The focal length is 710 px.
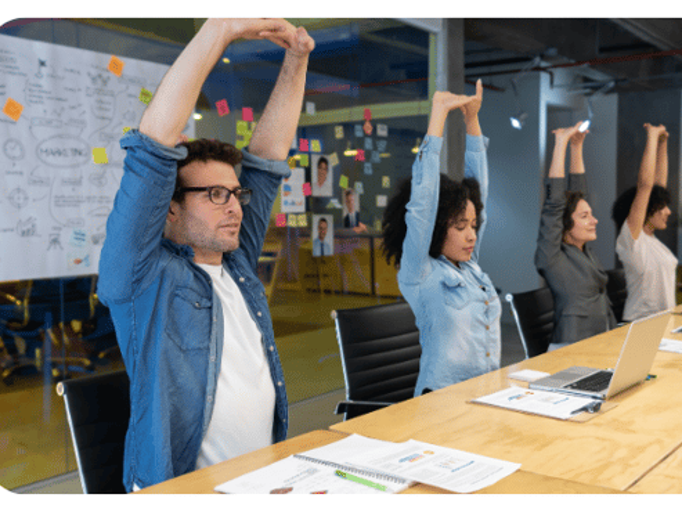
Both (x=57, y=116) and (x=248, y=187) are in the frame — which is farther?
(x=57, y=116)

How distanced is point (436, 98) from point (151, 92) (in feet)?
5.59

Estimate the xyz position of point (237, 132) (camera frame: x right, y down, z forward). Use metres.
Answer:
(-0.57, -0.69, 4.03)

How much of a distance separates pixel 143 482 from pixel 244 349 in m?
0.40

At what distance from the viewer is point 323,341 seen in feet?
15.3

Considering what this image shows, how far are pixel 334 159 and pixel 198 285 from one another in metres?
2.94

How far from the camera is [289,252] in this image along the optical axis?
441 cm

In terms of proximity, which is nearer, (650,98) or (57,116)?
(57,116)

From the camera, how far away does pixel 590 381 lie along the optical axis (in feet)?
7.04

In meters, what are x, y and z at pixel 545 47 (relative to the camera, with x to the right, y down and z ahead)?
(1.87, -1.91, 6.37)

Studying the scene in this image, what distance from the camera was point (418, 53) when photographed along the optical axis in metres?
5.25

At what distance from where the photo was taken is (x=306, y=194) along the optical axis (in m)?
4.51

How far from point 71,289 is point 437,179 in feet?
6.07

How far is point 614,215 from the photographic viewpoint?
452 cm

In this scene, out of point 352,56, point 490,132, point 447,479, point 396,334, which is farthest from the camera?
point 490,132

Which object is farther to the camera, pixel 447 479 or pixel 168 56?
pixel 168 56

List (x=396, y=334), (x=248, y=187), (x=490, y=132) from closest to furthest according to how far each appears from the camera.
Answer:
(x=248, y=187) < (x=396, y=334) < (x=490, y=132)

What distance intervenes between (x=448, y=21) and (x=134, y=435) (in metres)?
4.39

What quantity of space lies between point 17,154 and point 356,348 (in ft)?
5.55

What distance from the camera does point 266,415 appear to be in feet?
6.30

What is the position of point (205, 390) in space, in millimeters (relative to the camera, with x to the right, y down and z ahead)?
(-333, 334, 1803)

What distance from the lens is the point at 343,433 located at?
170cm

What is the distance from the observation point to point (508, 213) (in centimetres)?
799
